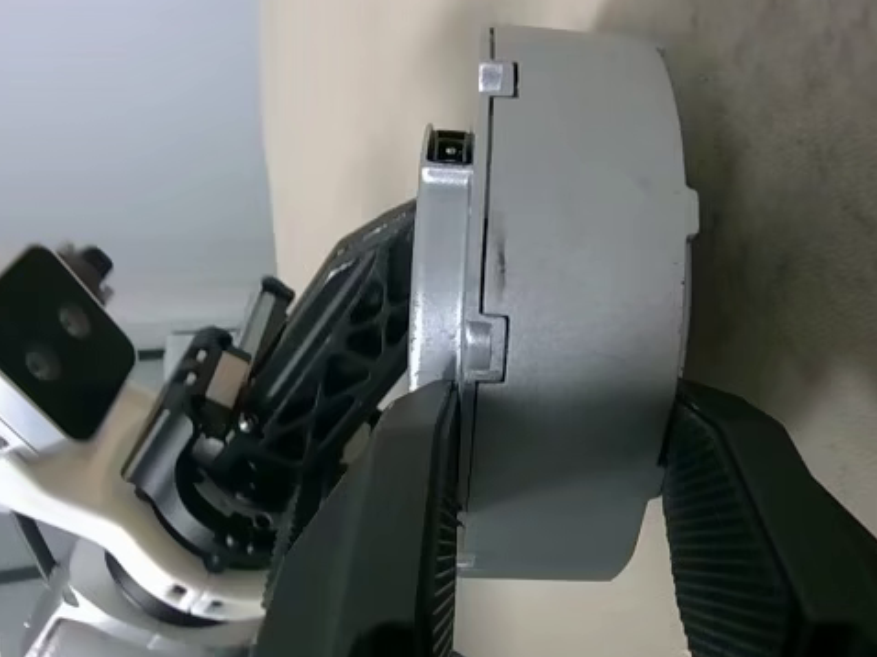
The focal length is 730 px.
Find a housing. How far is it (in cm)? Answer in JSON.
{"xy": [580, 287], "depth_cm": 8.4}
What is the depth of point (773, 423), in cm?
7.6
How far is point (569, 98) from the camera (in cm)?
9.3
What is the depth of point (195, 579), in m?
0.173
